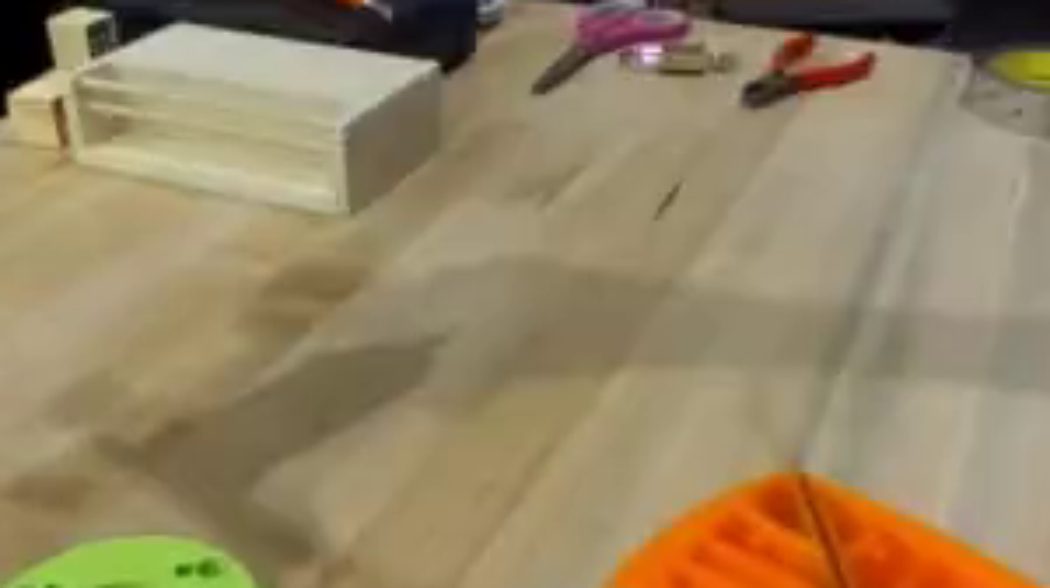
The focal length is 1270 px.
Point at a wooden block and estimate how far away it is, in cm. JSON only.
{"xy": [243, 117], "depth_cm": 69.7}
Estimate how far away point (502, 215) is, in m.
0.68
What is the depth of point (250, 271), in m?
0.62
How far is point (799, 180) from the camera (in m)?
0.72
